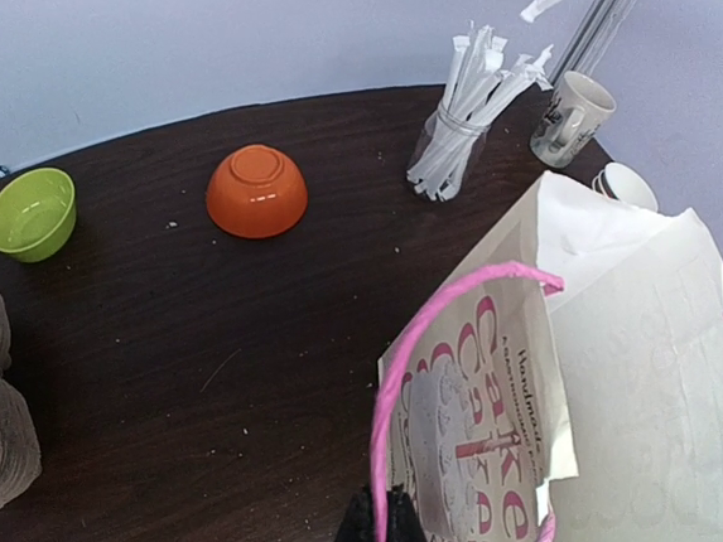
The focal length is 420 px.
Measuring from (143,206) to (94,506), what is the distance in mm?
321

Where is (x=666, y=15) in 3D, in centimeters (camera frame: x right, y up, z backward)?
(53.6, 46.7, -52.7)

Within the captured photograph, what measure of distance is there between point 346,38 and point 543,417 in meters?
0.58

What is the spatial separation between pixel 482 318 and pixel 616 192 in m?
0.40

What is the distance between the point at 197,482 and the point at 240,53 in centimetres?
50.1

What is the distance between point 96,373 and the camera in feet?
1.11

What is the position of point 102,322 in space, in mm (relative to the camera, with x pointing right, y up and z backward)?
(-256, -47, -365)

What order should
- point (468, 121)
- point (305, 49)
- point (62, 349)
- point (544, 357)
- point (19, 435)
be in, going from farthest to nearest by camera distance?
1. point (305, 49)
2. point (468, 121)
3. point (62, 349)
4. point (19, 435)
5. point (544, 357)

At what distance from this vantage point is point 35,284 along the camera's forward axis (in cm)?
36.7

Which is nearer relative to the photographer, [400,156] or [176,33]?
[176,33]

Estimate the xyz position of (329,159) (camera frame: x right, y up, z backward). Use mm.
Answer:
(-41, 143, -530)

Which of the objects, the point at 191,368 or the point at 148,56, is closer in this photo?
the point at 191,368

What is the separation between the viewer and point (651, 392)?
20.1 cm

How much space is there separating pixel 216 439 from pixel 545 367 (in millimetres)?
303

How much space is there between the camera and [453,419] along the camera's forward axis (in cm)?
17.2

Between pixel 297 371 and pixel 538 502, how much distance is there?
29.7 centimetres

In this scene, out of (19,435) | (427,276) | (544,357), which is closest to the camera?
(544,357)

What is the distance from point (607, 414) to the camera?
0.22m

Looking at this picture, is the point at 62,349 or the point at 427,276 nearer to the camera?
the point at 62,349

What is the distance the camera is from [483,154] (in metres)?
0.60

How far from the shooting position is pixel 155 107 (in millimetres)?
504

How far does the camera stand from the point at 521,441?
126 mm

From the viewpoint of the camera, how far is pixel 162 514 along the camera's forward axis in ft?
0.95
